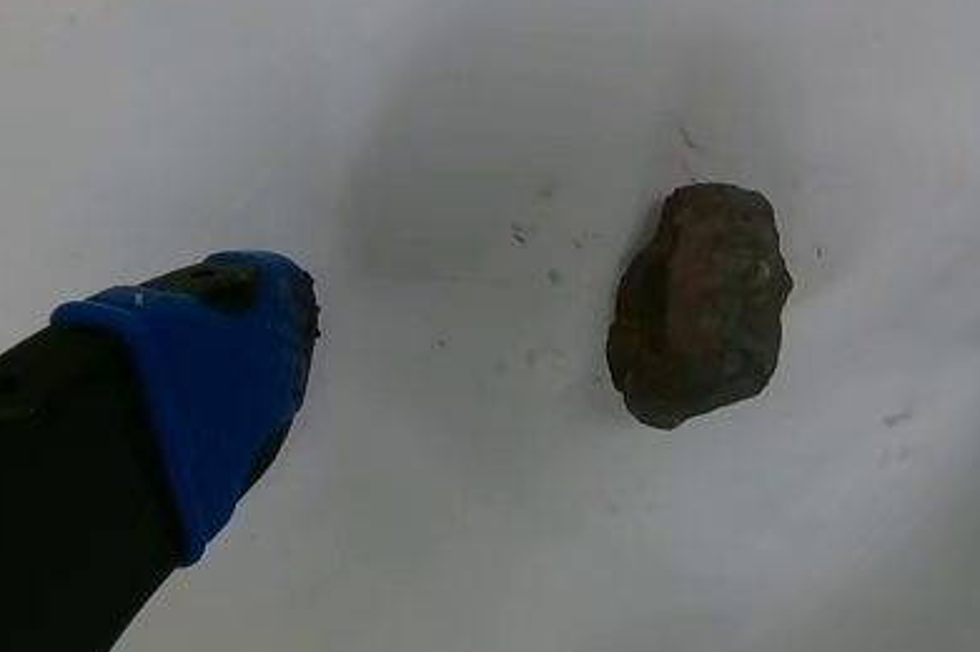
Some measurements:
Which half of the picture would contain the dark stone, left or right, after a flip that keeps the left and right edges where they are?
right
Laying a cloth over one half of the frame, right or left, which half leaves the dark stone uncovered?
left
